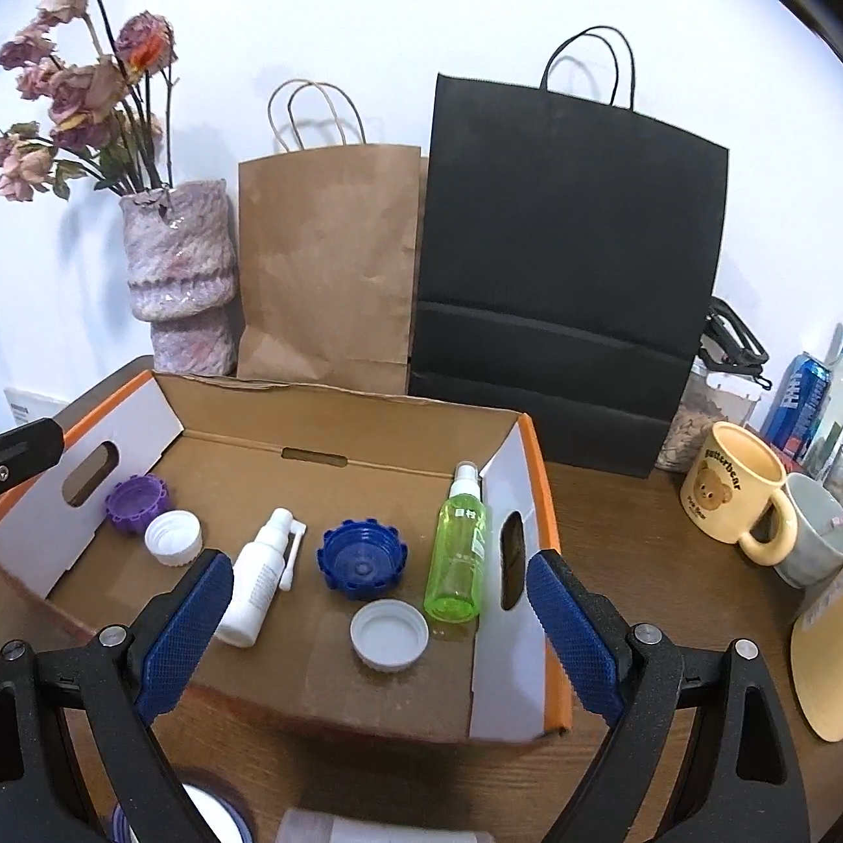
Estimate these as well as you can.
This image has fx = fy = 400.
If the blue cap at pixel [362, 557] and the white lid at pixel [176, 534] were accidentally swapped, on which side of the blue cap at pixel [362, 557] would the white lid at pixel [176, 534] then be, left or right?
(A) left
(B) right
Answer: B
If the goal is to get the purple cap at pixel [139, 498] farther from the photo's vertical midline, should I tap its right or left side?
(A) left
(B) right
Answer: B
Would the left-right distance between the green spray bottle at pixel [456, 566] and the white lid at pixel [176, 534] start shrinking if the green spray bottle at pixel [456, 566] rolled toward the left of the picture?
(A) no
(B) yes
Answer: B
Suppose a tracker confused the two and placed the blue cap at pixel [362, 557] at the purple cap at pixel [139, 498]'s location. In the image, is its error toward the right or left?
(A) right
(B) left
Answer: B
